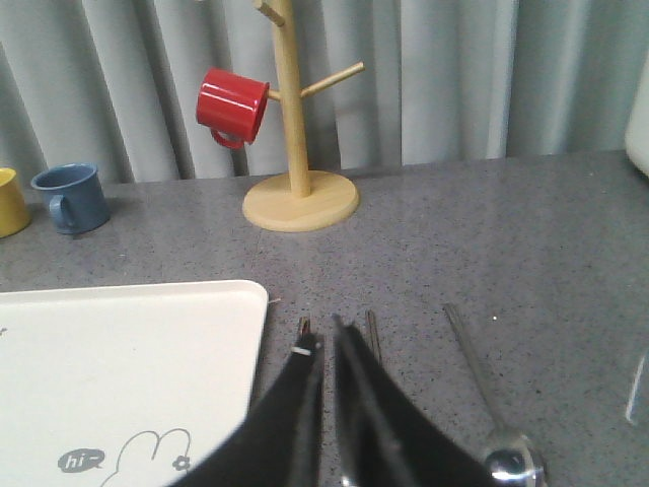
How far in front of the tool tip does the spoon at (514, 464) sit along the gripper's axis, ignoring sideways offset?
about 5.8 inches
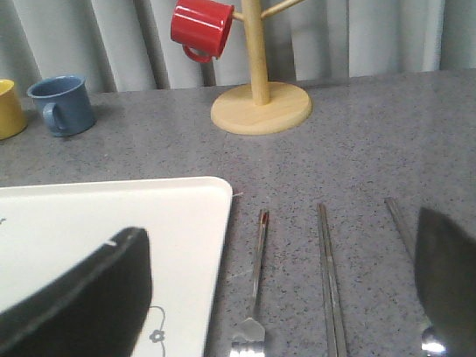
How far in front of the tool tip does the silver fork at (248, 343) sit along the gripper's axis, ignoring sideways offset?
about 5.9 inches
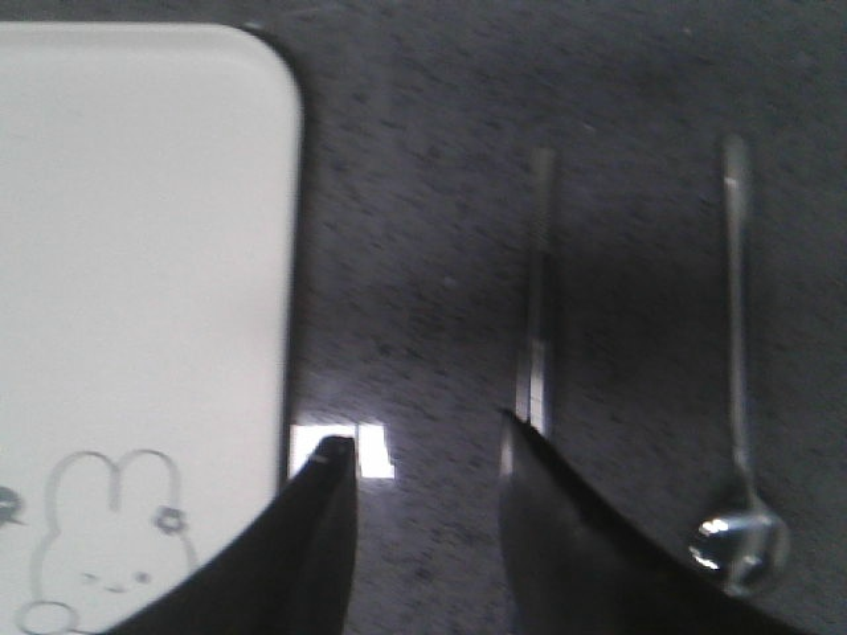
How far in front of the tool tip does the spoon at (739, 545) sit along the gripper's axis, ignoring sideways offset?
about 4.1 inches
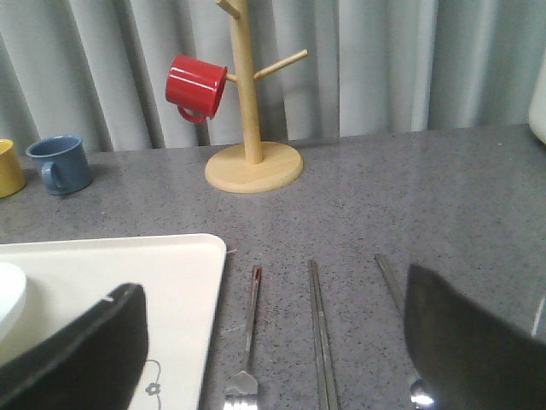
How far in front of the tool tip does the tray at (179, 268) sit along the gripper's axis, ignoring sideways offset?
about 11.6 inches
